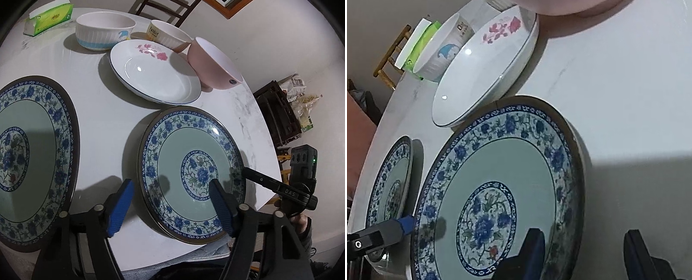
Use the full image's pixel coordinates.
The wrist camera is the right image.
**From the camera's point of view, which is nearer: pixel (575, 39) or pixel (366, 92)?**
pixel (575, 39)

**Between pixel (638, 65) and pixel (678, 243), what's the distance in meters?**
0.122

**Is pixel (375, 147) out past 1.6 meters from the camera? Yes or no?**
no

